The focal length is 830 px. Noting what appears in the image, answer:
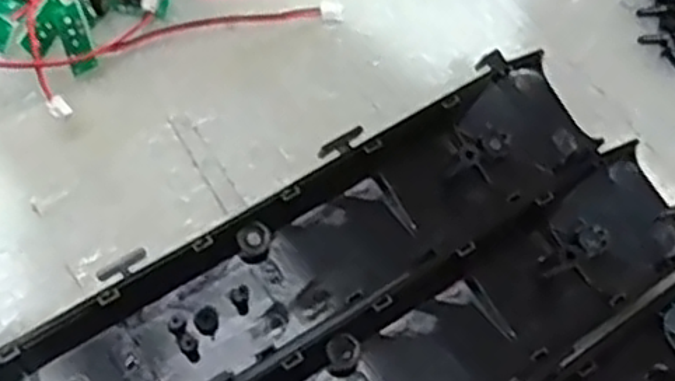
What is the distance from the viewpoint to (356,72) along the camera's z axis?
0.360 metres

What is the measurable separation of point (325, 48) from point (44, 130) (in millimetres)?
124

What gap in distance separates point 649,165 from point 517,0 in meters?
0.096

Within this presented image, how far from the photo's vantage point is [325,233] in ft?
1.066

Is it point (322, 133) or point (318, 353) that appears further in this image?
point (322, 133)

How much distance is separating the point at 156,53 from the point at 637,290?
0.220 meters

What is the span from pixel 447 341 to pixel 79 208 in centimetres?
15.2

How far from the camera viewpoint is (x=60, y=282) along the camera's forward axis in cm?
31.4

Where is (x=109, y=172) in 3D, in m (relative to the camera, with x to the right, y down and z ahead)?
(-0.092, -0.007, 0.334)

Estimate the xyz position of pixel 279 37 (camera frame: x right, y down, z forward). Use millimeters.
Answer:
(-26, -68, 366)

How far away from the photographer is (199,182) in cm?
33.5

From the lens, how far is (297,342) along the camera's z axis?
0.287 metres

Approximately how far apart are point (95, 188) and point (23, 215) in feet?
0.098

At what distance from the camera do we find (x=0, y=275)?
31.7cm

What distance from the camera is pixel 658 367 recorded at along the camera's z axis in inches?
11.94

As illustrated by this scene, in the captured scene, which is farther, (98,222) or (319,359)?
(98,222)

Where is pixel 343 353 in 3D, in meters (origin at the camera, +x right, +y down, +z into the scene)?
(0.002, 0.058, 0.295)

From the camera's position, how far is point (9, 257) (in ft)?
1.050

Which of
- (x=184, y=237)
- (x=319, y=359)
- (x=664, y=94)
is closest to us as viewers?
(x=319, y=359)

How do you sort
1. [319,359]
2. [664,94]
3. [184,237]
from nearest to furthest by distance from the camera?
[319,359] < [184,237] < [664,94]

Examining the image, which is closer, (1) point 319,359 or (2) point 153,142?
(1) point 319,359

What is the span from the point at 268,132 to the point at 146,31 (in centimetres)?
7.3

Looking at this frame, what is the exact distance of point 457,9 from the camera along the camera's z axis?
37.7cm
